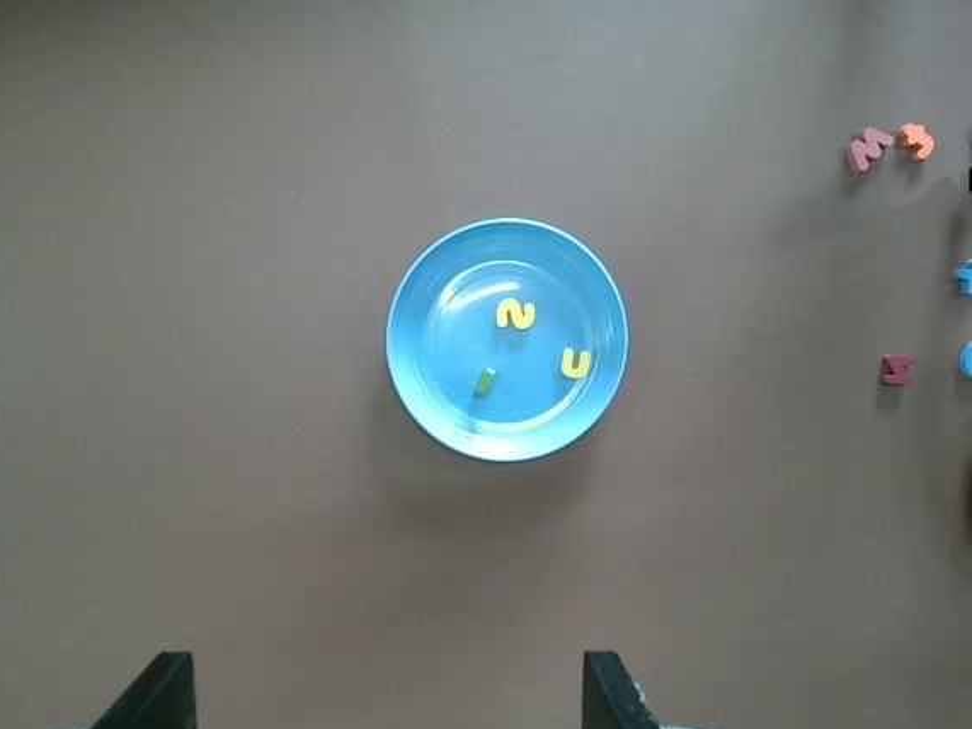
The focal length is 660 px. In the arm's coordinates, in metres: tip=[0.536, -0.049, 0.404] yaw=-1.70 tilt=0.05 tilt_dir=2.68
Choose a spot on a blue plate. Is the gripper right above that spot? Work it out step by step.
Blue plate: at (489, 382)
Spot straight below the gripper: (428, 429)
Offset right in the image: about 0.052 m
Offset up in the image: about 0.037 m
Image right, in the arm's axes = (cos(yaw), sin(yaw)) = (cos(-1.70), sin(-1.70)) = (-0.129, -0.992)
Image up, in the arm's axes = (-sin(yaw), cos(yaw)) = (0.992, -0.129)
Move = offset right * image right + offset up * image up = 0.052 * (-0.129, -0.992) + 0.037 * (0.992, -0.129) = (0.030, -0.056) m
Target = tip + move = (0.536, -0.049) + (0.030, -0.056) = (0.566, -0.105) m
Distance to move = sqrt(0.030^2 + (-0.056)^2) = 0.064 m
Lined up (within 0.02 m)? 0.064 >= 0.02, so no
